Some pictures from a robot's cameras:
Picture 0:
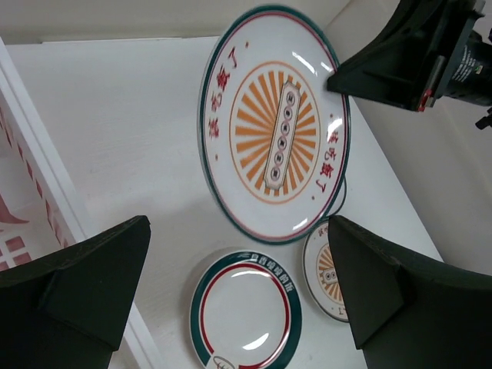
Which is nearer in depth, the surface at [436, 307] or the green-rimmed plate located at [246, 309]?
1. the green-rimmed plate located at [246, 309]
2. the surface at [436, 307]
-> 2.
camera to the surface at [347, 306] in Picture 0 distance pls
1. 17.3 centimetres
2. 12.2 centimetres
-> 2.
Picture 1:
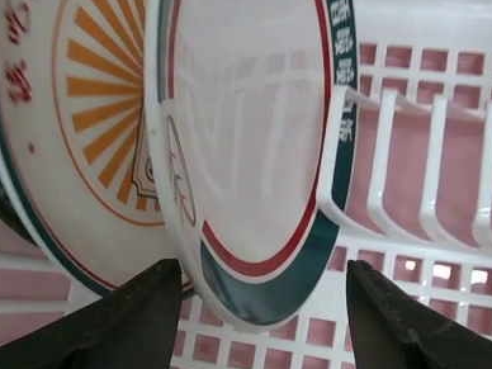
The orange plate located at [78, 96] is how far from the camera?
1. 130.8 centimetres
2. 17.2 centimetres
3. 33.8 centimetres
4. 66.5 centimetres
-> 2.
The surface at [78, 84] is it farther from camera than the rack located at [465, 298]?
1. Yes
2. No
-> 2.
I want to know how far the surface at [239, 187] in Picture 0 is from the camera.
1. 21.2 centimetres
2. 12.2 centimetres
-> 1.
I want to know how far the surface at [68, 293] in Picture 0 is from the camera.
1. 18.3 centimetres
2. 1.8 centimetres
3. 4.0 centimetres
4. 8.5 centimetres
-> 4.
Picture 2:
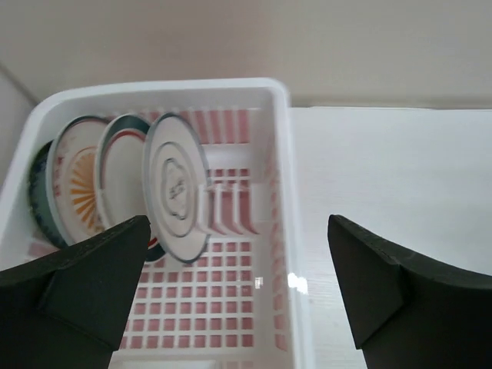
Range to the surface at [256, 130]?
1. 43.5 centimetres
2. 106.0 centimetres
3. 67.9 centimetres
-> 1.
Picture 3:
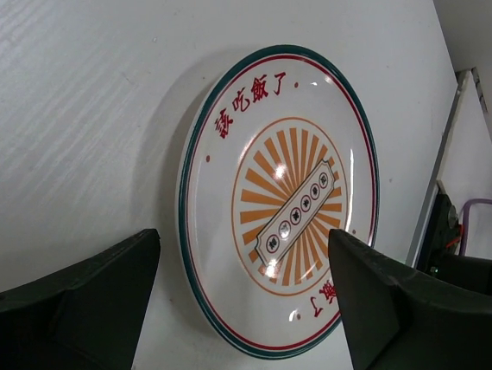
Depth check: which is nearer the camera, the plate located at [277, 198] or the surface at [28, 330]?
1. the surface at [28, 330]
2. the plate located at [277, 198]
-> 1.
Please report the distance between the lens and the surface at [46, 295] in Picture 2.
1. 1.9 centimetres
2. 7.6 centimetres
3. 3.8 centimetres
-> 2.
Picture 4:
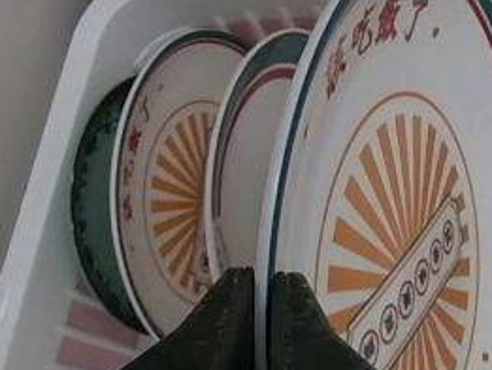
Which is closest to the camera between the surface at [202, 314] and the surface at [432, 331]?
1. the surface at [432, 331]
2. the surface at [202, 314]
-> 2.
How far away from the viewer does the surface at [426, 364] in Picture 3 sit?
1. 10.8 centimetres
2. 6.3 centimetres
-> 2.
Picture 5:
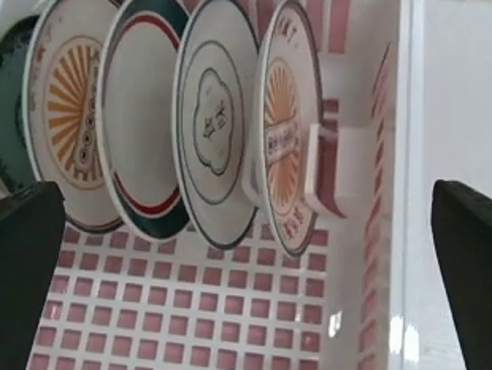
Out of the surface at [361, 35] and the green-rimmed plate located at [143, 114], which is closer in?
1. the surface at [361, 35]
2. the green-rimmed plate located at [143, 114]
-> 2.
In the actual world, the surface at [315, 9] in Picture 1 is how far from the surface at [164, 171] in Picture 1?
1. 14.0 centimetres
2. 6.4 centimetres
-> 1.
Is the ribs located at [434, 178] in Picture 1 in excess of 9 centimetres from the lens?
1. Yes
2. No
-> 1.
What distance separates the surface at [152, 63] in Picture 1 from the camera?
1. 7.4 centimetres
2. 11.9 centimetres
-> 2.
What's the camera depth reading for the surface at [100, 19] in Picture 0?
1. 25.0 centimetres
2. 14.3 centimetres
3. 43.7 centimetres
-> 3.
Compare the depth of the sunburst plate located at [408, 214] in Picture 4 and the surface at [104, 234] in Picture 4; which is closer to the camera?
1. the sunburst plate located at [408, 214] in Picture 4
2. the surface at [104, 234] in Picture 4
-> 1.
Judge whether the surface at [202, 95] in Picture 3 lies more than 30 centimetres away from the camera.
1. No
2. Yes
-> 1.
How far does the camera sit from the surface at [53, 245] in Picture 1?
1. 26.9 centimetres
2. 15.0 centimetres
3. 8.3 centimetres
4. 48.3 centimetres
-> 2.
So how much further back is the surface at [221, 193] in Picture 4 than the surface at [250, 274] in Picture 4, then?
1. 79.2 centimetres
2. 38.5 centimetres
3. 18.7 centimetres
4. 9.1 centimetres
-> 3.
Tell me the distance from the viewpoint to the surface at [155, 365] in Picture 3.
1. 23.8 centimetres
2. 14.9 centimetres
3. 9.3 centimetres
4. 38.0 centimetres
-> 2.
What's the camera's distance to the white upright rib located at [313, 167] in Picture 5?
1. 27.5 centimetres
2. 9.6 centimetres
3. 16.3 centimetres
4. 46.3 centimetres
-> 4.
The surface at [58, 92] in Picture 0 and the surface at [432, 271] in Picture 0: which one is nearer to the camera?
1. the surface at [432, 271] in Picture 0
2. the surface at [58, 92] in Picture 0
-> 1.
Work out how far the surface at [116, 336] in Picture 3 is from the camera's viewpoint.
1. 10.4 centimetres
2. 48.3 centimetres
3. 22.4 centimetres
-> 1.
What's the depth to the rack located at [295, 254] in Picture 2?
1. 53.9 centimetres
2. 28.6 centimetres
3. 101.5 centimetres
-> 2.
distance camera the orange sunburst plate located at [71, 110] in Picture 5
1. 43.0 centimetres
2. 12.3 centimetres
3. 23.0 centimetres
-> 1.
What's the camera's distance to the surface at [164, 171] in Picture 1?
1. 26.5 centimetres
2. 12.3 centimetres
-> 2.
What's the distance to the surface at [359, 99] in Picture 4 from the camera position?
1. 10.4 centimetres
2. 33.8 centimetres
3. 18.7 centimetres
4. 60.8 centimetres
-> 3.
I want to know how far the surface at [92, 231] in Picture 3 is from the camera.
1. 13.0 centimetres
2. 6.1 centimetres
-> 1.
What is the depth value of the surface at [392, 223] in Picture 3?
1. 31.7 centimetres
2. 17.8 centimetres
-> 1.
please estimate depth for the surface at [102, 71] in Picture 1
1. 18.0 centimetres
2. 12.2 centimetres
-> 1.
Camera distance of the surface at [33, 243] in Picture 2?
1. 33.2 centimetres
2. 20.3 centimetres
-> 1.
